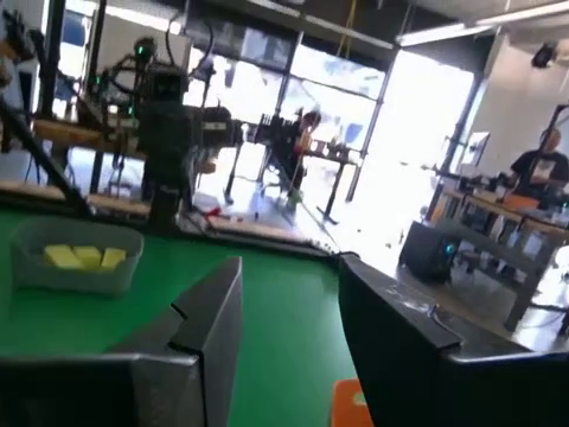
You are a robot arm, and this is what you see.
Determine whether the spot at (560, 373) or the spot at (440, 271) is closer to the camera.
spot at (560, 373)
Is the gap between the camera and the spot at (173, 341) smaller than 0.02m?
No.
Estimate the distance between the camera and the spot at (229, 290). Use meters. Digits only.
0.083
